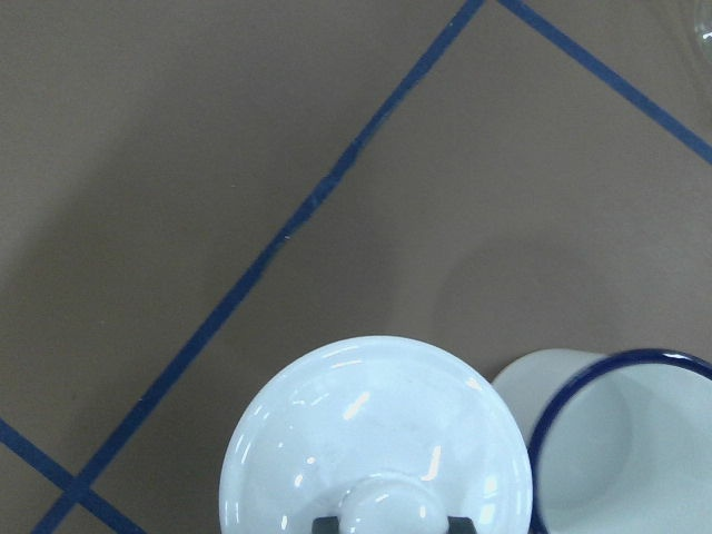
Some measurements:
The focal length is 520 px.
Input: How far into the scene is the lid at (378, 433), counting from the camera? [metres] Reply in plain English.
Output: Maybe 0.172 m.
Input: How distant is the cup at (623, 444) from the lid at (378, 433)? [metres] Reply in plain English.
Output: I'd say 0.193 m.
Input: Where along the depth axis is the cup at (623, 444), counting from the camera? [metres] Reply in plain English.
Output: 0.292 m or so.
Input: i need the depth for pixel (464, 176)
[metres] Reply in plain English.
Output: Approximately 0.327 m.
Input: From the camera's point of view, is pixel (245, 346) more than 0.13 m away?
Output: yep
